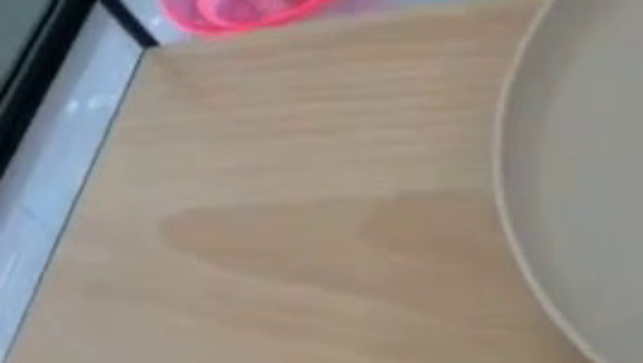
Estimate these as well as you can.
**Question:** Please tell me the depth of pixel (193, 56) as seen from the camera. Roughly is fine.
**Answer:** 37 centimetres

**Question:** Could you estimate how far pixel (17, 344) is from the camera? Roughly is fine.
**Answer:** 31 centimetres

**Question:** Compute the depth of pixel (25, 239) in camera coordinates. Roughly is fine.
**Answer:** 43 centimetres

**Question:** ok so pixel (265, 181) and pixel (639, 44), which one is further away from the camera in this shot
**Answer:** pixel (265, 181)

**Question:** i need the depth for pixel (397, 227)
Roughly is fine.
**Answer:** 26 centimetres

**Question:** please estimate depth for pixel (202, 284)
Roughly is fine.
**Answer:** 29 centimetres

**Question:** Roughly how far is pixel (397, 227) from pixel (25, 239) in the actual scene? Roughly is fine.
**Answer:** 25 centimetres

